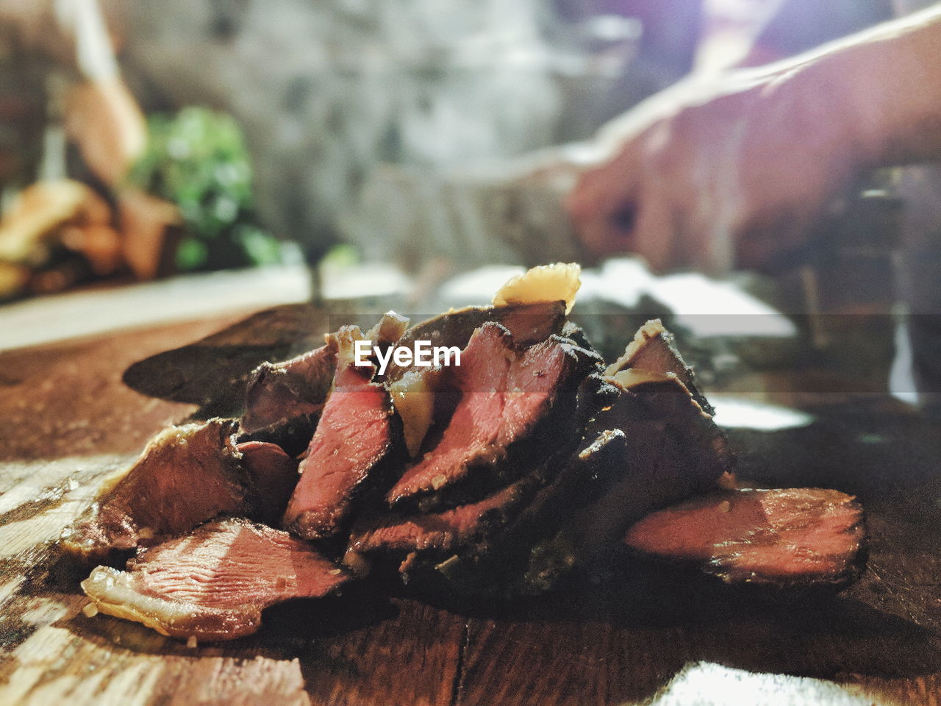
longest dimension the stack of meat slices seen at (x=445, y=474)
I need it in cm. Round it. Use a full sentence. Along its longest axis, the stack of meat slices seen at (x=445, y=474) measures 22 centimeters.
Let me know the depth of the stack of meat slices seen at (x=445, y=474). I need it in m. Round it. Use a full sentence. The stack of meat slices seen at (x=445, y=474) lies at roughly 0.21 meters from the camera.
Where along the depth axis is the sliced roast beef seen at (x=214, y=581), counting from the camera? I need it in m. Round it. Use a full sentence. Looking through the camera, the sliced roast beef seen at (x=214, y=581) is about 0.22 meters away.
